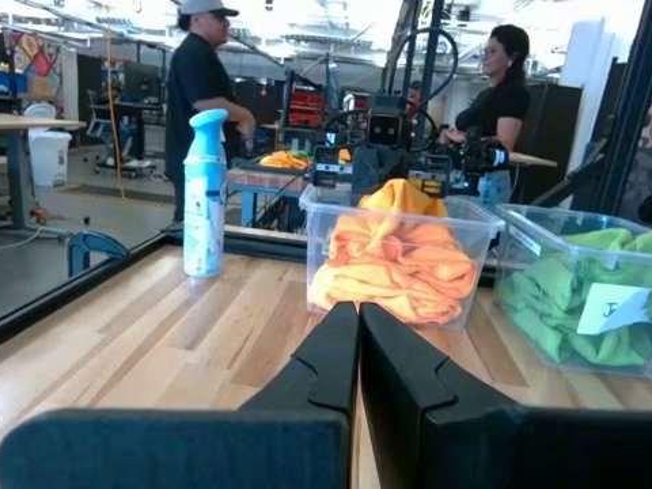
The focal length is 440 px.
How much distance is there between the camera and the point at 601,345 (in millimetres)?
484

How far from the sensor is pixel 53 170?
434.8cm

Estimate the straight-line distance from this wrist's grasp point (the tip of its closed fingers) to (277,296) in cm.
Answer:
52.3

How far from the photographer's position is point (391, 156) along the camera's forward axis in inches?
22.38

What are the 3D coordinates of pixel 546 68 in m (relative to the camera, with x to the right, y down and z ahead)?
(2.130, -1.698, 4.254)

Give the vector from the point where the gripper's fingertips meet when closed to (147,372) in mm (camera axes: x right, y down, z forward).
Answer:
(-180, 103, 306)

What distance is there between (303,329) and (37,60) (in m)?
4.80

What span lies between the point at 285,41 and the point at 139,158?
221.2 centimetres

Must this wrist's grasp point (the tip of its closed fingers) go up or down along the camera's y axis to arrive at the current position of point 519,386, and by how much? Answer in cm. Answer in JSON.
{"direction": "down", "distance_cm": 13.0}

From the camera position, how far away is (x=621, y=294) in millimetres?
457

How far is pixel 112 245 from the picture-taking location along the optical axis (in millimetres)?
654

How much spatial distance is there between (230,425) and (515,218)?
63.2 centimetres

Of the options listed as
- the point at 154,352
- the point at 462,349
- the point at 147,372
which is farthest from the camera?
the point at 462,349

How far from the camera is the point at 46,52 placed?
415.8cm

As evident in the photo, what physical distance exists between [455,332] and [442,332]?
18mm

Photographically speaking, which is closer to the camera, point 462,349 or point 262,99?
point 462,349

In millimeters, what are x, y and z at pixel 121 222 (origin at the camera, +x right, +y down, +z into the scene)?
(-1766, -193, 3769)

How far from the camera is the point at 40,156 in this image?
166.74 inches

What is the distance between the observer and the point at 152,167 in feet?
17.35

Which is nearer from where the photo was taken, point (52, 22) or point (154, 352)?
point (154, 352)

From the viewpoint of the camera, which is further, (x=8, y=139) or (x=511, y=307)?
(x=8, y=139)

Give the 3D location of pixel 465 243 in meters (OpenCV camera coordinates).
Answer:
(0.168, -0.001, 0.534)

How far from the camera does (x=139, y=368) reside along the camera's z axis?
42.2 centimetres

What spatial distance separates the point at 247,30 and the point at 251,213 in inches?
132.21

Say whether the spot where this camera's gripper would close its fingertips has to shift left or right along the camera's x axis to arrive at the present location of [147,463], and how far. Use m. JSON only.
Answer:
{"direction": "left", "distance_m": 0.023}

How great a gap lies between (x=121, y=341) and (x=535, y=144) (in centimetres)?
384.6

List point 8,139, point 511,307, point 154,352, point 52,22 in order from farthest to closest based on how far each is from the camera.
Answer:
point 52,22 → point 8,139 → point 511,307 → point 154,352
